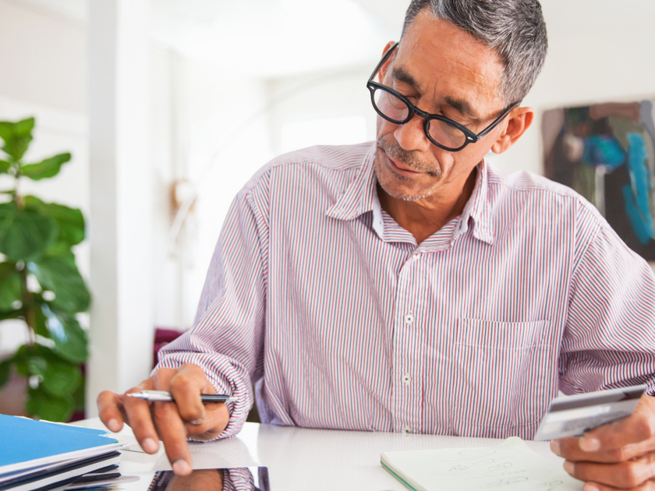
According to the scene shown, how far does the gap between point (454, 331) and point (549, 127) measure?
4.94m

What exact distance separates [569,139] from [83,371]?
169 inches

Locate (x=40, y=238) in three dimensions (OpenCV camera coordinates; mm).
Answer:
(-1035, -27, 2468)

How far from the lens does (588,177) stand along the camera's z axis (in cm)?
543

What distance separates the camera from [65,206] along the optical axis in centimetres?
267

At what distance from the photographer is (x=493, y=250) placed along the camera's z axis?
3.59 feet

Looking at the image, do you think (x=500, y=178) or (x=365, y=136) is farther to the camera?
(x=365, y=136)

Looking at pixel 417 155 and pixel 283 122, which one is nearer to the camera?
pixel 417 155

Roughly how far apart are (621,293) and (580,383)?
163mm

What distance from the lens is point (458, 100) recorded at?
3.27 feet

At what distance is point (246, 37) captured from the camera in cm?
565

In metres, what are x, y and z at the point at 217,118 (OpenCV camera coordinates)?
(-1.02, -1.19, 6.32)

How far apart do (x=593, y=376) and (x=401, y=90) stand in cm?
54

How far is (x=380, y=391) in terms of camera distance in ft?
3.52

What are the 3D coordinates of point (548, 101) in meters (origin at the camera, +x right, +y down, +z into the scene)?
(1.87, -1.21, 5.56)

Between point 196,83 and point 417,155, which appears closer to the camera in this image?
point 417,155

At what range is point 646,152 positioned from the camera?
207 inches

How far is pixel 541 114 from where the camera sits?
5566 millimetres

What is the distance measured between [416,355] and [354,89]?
5731 mm

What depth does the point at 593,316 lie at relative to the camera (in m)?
1.03

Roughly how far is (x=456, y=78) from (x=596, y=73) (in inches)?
195
